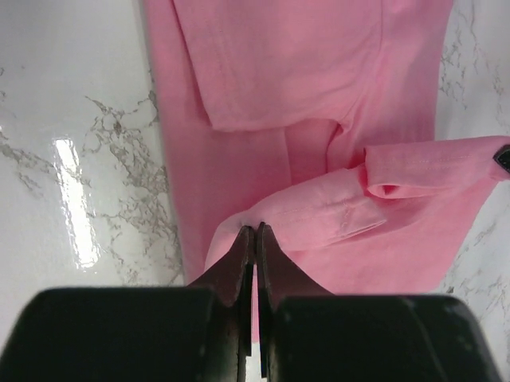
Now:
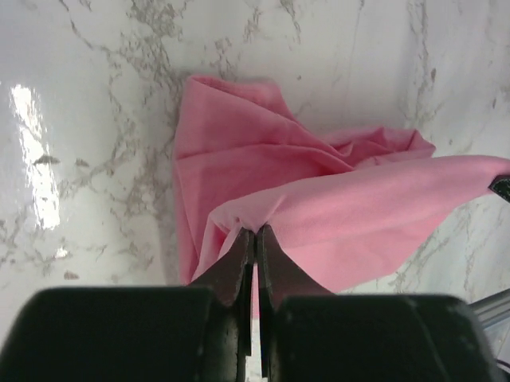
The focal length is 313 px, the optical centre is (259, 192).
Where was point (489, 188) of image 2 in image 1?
moved
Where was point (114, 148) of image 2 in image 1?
hidden
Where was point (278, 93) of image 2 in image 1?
hidden
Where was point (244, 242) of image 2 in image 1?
on the gripper
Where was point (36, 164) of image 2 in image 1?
hidden
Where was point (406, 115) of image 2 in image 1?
hidden
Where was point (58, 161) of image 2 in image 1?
hidden
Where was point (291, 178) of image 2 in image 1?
hidden
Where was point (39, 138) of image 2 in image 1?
hidden
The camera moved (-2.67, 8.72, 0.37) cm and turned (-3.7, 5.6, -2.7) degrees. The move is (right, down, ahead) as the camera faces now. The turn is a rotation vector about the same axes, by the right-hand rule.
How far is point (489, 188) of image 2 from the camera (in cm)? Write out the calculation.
In image 1: it moved, so can't triangulate
Depth by eye ≈ 25.4 cm
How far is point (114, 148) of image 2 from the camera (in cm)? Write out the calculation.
In image 1: hidden, so can't triangulate
Depth by eye ≈ 21.7 cm
